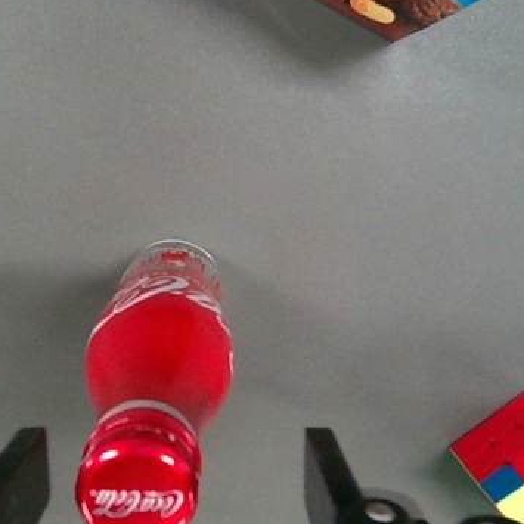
[request] Find the coke bottle. Give the pixel, then the depth in m. If something is missing from the image, reply "can't see it".
[reply] 158,356, 0.162 m
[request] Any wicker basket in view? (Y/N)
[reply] N
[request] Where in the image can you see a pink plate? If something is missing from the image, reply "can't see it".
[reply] can't see it
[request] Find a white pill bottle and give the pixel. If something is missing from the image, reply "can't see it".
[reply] can't see it
